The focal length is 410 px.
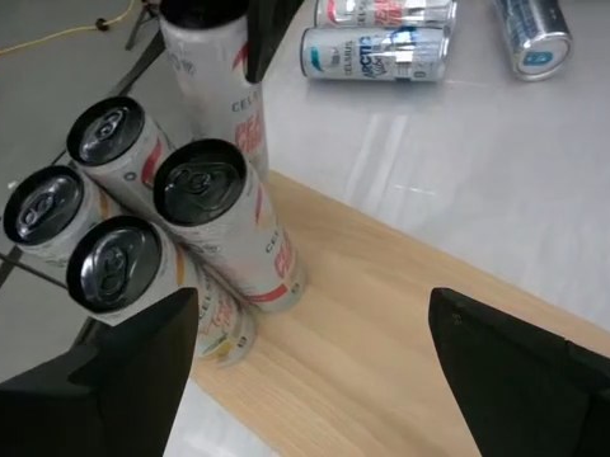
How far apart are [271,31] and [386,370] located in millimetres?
234

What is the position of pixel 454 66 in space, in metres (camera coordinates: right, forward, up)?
(0.165, 0.471, 0.181)

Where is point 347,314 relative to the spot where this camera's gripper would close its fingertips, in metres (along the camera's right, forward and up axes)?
(0.031, 0.210, -0.046)

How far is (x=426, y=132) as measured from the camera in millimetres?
439

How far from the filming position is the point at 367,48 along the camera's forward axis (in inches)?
17.33

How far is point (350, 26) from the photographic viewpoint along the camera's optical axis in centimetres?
47.1

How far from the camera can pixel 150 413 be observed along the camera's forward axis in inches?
2.91

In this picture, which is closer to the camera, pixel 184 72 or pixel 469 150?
pixel 184 72

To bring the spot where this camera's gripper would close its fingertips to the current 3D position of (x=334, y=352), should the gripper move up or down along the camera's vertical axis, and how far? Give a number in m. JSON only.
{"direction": "down", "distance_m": 0.072}

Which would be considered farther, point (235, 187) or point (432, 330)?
point (235, 187)

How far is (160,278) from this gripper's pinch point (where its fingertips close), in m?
0.111

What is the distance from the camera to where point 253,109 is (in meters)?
0.277

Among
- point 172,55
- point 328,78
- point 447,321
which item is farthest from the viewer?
point 328,78

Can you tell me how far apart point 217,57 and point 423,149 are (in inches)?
10.29

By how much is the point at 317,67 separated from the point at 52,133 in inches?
69.58

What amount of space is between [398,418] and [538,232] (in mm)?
207

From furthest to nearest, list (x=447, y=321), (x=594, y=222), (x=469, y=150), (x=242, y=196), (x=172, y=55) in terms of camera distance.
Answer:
(x=469, y=150), (x=594, y=222), (x=172, y=55), (x=242, y=196), (x=447, y=321)

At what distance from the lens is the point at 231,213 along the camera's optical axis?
204 mm

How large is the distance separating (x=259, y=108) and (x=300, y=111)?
0.676ft

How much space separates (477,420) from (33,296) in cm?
166.8

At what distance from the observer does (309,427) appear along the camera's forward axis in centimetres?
28.5

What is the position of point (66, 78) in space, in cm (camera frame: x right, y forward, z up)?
(-118.7, 195.1, 75.1)

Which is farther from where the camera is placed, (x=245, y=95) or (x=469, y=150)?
(x=469, y=150)

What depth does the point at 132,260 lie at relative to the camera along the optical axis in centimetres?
19.9

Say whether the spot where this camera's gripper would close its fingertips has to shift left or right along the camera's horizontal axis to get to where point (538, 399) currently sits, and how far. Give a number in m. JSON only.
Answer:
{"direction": "right", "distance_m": 0.037}

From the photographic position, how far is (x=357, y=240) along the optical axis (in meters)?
0.348

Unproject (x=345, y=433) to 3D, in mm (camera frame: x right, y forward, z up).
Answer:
(27, 280, -139)
